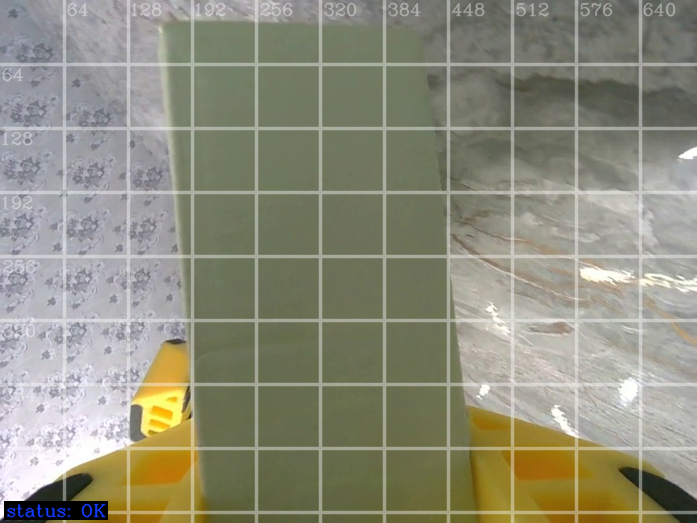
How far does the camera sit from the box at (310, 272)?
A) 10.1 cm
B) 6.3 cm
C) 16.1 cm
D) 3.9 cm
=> B
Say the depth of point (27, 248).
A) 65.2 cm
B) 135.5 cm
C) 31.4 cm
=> A
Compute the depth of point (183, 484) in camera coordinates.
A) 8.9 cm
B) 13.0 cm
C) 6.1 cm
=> C
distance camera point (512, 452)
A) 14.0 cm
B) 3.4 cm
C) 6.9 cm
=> C
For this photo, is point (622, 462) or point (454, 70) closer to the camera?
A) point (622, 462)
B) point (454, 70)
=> A
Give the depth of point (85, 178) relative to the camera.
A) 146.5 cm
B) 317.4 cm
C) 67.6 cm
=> C
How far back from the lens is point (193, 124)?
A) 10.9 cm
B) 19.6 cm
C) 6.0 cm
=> C
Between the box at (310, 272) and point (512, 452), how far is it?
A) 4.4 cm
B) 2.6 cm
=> A
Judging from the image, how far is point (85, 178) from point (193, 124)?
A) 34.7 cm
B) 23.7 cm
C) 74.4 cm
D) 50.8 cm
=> C
